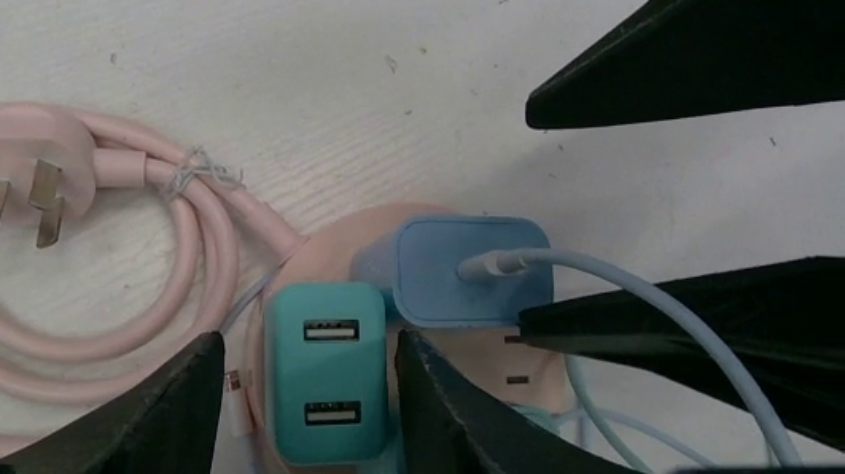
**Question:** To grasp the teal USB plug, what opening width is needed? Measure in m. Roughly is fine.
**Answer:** A grasp on the teal USB plug requires a jaw opening of about 0.03 meters.

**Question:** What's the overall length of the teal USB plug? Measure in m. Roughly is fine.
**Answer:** Based on the photo, the length of the teal USB plug is estimated at 0.04 meters.

